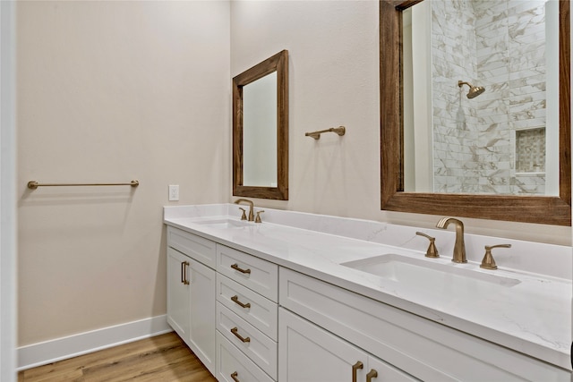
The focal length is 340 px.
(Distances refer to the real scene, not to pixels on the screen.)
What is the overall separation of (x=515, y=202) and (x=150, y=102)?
7.24ft

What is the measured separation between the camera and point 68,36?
2094mm

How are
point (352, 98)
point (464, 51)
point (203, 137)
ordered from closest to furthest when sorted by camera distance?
point (464, 51)
point (352, 98)
point (203, 137)

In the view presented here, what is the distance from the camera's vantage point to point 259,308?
1369mm

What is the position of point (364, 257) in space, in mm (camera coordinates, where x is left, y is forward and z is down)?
(-294, 1283, 249)

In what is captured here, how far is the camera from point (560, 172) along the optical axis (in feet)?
3.35

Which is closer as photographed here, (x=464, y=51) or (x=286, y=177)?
(x=464, y=51)

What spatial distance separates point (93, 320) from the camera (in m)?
2.19

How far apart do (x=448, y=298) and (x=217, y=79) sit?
7.70 feet

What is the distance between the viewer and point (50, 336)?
2053 mm

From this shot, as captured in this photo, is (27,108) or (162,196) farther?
(162,196)

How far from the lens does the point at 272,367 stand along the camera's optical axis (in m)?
1.28

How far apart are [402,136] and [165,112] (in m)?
1.70

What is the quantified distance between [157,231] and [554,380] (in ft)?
7.52

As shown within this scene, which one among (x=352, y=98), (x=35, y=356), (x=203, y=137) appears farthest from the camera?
(x=203, y=137)

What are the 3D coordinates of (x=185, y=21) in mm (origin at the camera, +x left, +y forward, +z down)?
(741, 2516, -1252)

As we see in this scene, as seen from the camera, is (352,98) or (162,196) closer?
(352,98)

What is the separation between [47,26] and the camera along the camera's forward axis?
2.03 m

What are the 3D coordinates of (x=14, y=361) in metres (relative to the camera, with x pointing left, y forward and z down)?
(0.20, 0.25, 0.12)

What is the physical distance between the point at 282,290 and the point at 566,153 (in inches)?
39.0

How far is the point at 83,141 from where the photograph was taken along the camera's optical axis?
214 cm

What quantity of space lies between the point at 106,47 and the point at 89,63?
6.3 inches

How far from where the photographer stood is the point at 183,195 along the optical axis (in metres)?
2.52
